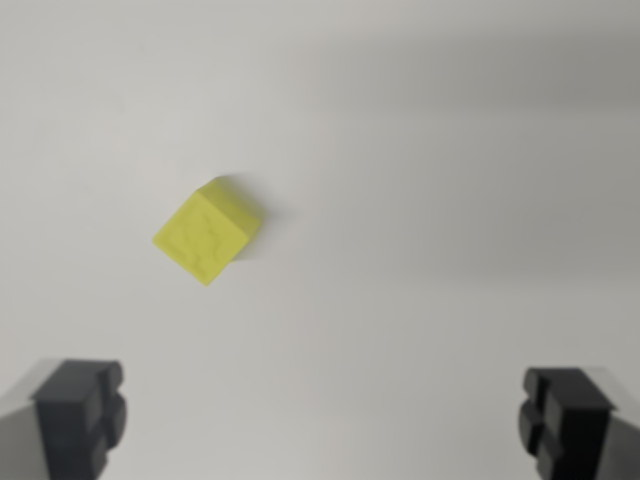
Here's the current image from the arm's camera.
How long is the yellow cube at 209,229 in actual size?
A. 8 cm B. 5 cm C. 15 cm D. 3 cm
A.
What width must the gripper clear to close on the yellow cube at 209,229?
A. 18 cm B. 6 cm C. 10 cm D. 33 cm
B.
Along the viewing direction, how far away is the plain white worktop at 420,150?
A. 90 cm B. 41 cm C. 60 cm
B.
